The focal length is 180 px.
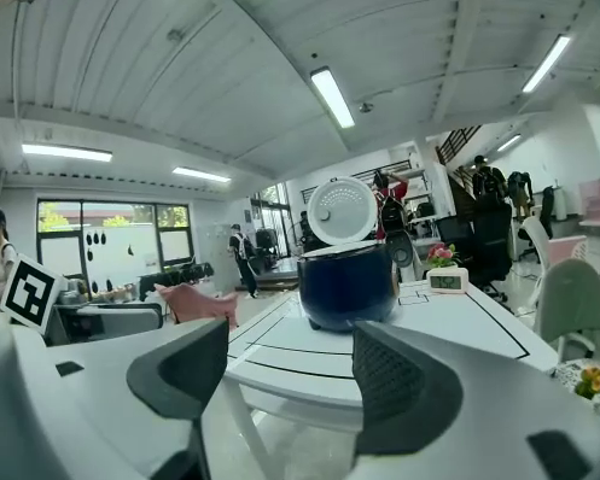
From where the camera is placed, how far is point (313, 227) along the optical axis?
2.395ft

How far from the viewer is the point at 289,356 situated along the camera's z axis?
1.350 feet

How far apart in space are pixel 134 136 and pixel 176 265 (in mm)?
3139

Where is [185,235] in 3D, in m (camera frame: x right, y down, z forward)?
(-2.916, -0.081, 4.139)

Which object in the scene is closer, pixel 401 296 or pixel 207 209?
pixel 401 296

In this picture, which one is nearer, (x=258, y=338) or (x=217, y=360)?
(x=217, y=360)

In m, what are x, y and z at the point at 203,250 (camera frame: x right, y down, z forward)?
(-2.400, 0.278, 4.187)

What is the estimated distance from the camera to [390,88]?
1967 millimetres

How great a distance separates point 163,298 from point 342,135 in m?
3.693

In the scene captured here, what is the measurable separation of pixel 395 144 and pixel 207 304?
4154 millimetres

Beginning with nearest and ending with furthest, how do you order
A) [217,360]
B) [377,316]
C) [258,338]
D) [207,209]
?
[217,360] < [377,316] < [258,338] < [207,209]

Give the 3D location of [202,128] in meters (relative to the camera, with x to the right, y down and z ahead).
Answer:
(-1.391, -1.597, 2.127)

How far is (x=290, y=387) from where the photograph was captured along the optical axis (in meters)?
0.303

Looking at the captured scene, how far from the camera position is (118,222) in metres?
2.802

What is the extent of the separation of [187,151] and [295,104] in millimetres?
1776

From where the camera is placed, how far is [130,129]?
5.078ft

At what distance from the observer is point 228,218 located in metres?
4.967

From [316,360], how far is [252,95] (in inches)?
99.65

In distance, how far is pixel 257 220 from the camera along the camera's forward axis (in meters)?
5.363

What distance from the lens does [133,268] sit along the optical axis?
2996mm

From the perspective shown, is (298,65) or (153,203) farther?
(153,203)

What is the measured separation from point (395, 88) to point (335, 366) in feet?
10.431

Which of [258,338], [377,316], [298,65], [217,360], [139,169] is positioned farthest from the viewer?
[139,169]
